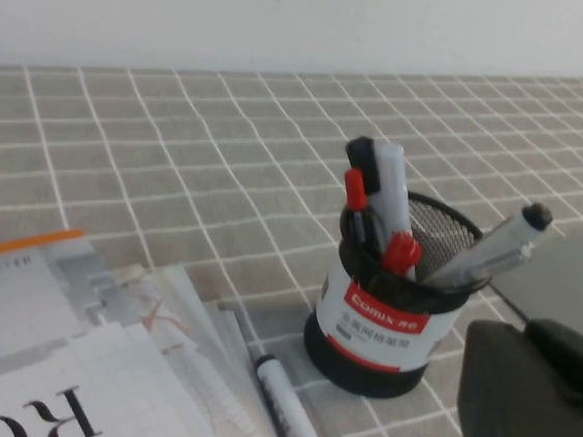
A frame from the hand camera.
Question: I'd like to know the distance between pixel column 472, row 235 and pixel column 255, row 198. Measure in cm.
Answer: 20.2 centimetres

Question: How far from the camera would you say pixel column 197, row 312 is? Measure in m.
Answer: 0.373 metres

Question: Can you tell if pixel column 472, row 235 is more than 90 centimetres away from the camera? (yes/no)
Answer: No

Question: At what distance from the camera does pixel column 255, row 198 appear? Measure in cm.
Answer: 52.3 centimetres

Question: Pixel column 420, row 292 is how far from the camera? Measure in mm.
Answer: 328 millimetres

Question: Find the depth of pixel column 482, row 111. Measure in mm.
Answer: 778 millimetres

